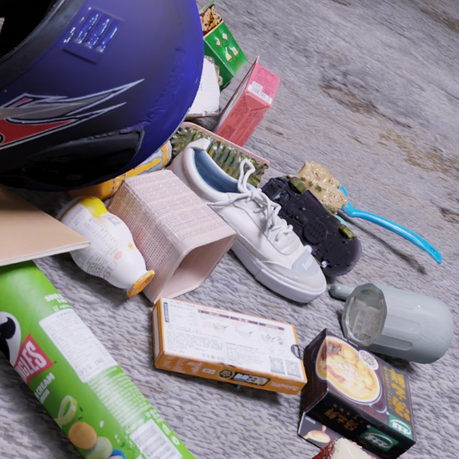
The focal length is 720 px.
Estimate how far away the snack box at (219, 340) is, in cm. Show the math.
Edges: (153, 331), (302, 361)
True size across the line of sight ≈ 15.2 cm
Size in pixels = √((302 − 153)² + (361 − 331)²) = 152 px
Depth = focal length × true size ÷ size in pixels = 720 × 15.2 ÷ 152 = 72.0 cm
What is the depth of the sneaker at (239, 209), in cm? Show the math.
Edges: (192, 142), (313, 300)
True size across the line of sight ≈ 23.9 cm
Size in pixels = √((313 − 192)² + (300 − 142)²) = 199 px
Depth = focal length × true size ÷ size in pixels = 720 × 23.9 ÷ 199 = 86.5 cm
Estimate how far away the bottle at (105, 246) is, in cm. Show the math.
Edges: (62, 208), (145, 288)
True size across the line of sight ≈ 11.4 cm
Size in pixels = √((145 − 62)² + (288 − 208)²) = 115 px
Depth = focal length × true size ÷ size in pixels = 720 × 11.4 ÷ 115 = 71.4 cm
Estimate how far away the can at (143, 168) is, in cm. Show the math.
Edges: (73, 197), (171, 146)
True size across the line of sight ≈ 12.7 cm
Size in pixels = √((171 − 73)² + (197 − 146)²) = 110 px
Depth = focal length × true size ÷ size in pixels = 720 × 12.7 ÷ 110 = 83.1 cm
